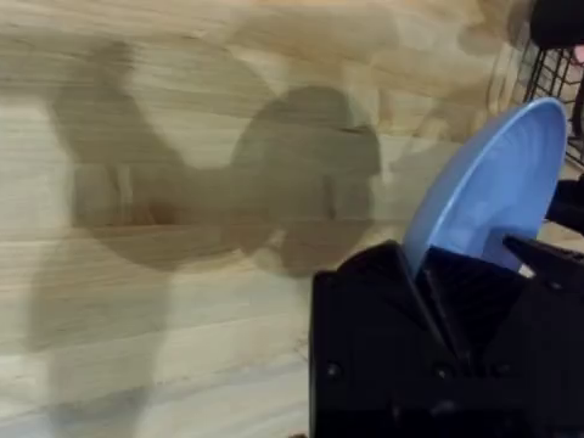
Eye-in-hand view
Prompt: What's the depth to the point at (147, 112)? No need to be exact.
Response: 34 cm

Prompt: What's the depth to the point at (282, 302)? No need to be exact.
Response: 44 cm

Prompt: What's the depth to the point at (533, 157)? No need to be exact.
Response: 25 cm

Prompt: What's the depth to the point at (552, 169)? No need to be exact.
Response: 26 cm

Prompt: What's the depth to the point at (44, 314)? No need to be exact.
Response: 33 cm

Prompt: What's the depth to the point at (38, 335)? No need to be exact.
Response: 33 cm

